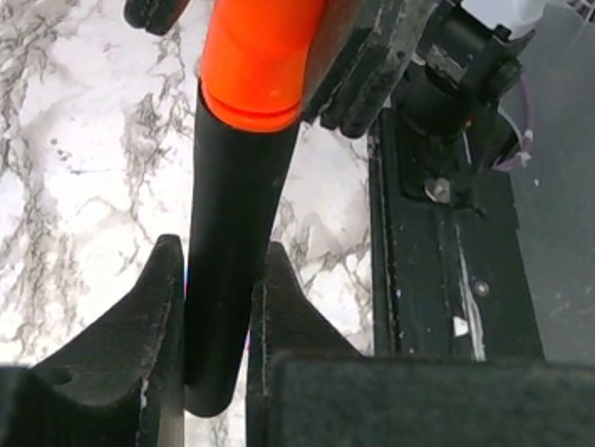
Going straight from the surface at (565, 174) to the surface at (322, 12) covers 64.4 cm.
Along the camera's viewing axis, the surface at (532, 30) is 53.4 cm out.
The camera sees the surface at (69, 154) at a depth of 52.2 cm.
The estimated depth of the surface at (565, 174) from the camera is 67.5 cm.
The vector from the surface at (69, 154) to the surface at (307, 322) has a length of 46.9 cm.
Relative to the camera, the surface at (307, 322) sits at a depth of 9.7 cm.
The vector from the surface at (220, 235) to the surface at (532, 30) has a length of 49.8 cm.
